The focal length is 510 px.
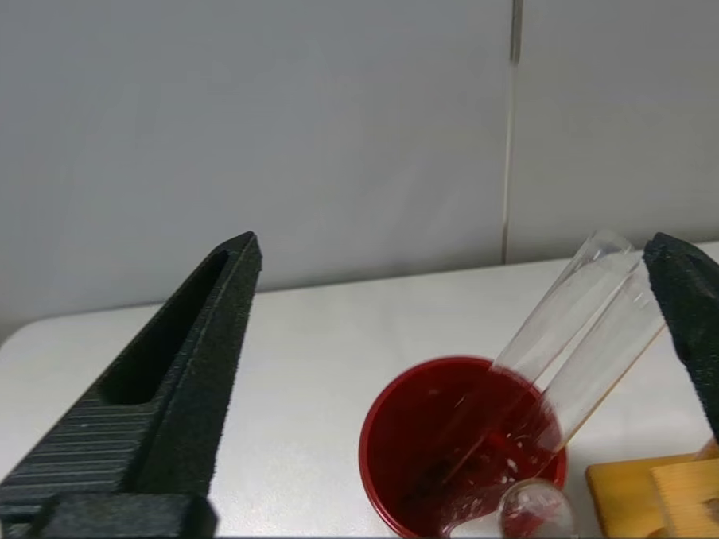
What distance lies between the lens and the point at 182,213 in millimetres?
349

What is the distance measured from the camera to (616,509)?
23.8 cm

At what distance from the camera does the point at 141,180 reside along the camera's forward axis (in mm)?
329

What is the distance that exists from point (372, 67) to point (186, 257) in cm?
19.3

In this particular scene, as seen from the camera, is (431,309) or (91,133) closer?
(91,133)

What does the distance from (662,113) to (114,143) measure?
1.062ft

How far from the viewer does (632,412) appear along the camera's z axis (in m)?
0.283

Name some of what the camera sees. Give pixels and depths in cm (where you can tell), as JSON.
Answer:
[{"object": "cup", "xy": [417, 451], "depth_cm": 23.9}, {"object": "clear test tube", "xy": [605, 347]}]

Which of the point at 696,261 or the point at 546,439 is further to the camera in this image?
the point at 546,439

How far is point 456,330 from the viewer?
345mm

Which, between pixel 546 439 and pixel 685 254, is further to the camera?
pixel 546 439

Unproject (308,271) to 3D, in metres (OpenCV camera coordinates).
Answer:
(-0.036, 0.001, 0.390)

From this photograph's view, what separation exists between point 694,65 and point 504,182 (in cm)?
12.4

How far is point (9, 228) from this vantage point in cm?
35.8

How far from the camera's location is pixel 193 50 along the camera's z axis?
0.270m

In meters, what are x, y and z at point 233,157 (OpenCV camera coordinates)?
(-0.075, -0.068, 0.317)

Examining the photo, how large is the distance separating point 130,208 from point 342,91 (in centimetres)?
16.1

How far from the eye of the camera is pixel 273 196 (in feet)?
1.110
